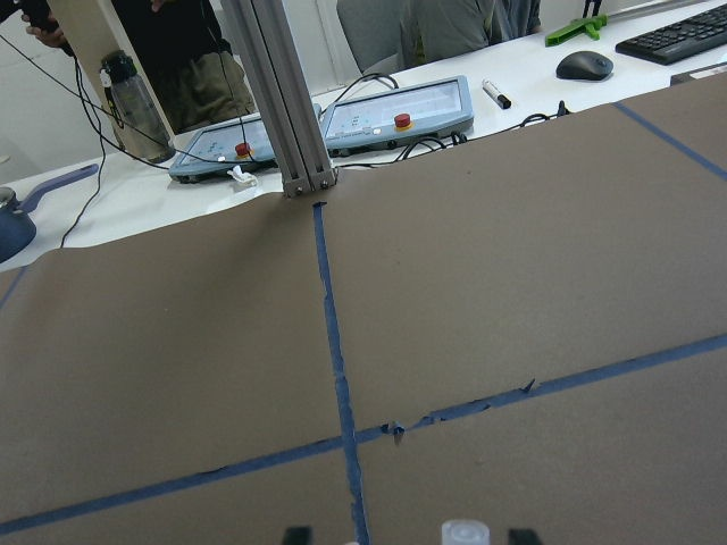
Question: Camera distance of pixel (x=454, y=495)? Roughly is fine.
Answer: 0.32 metres.

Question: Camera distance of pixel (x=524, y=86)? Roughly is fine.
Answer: 1.04 metres.

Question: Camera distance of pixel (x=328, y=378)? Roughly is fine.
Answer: 0.42 metres.

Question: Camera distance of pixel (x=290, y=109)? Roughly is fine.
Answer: 0.60 metres.

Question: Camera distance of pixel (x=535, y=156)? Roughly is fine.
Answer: 0.62 metres.

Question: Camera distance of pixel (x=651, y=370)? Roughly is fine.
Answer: 0.36 metres.

